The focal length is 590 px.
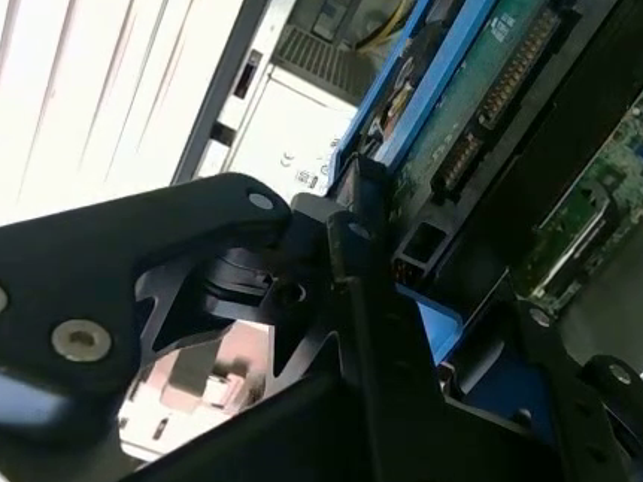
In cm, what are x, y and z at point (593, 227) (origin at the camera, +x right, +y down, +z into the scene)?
(20.2, -1.0, 42.2)

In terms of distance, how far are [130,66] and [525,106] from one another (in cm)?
43.1

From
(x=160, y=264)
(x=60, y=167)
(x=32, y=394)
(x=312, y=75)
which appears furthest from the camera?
(x=60, y=167)

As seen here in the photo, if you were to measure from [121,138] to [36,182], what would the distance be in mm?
93

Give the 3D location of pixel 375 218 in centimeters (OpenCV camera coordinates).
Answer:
(1.2, -0.5, 13.0)

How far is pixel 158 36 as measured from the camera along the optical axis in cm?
47.0

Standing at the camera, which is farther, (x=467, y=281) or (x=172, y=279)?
(x=467, y=281)

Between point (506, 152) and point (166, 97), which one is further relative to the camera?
point (166, 97)

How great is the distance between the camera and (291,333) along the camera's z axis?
4.53 inches

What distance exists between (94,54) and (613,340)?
46.8 centimetres

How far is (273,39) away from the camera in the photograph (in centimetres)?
29.8

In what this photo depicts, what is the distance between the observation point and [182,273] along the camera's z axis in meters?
0.10

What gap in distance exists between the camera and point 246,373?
62.5 cm

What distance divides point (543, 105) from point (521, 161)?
0.01m

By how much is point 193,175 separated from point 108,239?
0.25m

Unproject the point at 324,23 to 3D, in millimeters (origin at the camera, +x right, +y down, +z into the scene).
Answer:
(2, -112, 305)

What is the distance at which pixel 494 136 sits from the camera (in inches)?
4.58

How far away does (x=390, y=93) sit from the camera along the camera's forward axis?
0.611ft

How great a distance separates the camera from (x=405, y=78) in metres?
0.18

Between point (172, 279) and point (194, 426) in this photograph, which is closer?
point (172, 279)

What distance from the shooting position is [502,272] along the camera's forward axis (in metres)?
0.13

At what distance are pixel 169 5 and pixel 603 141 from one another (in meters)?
0.42

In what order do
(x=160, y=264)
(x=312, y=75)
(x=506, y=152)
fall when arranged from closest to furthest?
(x=160, y=264), (x=506, y=152), (x=312, y=75)
